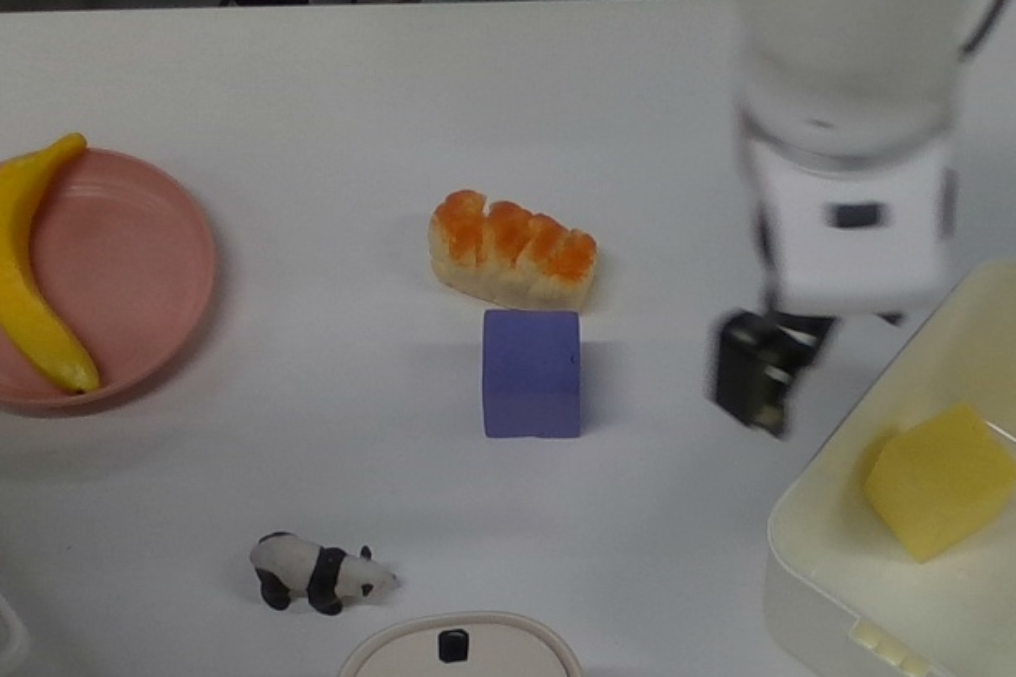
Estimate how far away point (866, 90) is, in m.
0.525
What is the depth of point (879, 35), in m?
0.499
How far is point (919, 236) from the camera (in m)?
0.564
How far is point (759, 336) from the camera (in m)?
0.667
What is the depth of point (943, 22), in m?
0.503
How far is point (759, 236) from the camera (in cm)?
65.6
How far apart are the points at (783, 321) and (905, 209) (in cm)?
12.0
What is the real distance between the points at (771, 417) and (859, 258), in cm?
18.5
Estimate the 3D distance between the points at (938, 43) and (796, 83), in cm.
5.3
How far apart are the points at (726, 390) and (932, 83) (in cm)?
20.5
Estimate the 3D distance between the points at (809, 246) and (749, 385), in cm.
12.1
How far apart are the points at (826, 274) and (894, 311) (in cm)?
3.1
